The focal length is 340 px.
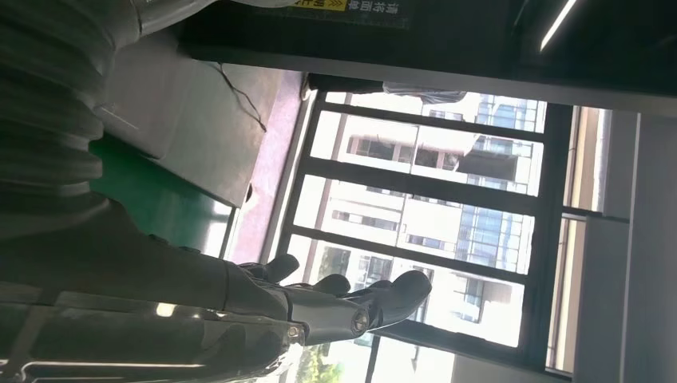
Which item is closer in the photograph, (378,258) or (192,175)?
(192,175)

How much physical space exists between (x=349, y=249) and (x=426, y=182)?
793 millimetres

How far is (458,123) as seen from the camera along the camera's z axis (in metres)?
2.75

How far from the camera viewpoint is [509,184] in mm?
2536

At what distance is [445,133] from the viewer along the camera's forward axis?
2.74 meters

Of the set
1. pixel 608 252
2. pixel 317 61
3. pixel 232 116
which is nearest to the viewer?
pixel 317 61

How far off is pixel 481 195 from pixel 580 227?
68.4 cm

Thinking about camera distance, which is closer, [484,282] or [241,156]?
[241,156]

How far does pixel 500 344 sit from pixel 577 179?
1292mm

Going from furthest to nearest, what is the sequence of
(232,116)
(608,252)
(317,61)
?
(608,252), (232,116), (317,61)

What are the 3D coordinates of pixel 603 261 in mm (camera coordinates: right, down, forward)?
(1713, 419, 2186)

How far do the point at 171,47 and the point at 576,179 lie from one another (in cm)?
279.2

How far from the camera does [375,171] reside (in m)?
2.77

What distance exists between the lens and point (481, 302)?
2.36 metres

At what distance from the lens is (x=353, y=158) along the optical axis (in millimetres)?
2842

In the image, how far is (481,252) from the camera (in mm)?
2450

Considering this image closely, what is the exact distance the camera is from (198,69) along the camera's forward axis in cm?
52.0

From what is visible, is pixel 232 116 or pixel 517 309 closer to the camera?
pixel 232 116

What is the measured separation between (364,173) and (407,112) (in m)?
0.63

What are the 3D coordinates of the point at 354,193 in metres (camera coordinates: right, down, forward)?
(0.141, -0.022, 2.762)

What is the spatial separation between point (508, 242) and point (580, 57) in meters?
2.33

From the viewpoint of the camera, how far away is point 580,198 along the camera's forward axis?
94.94 inches

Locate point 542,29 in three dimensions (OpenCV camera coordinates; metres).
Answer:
(0.226, -0.183, 0.374)
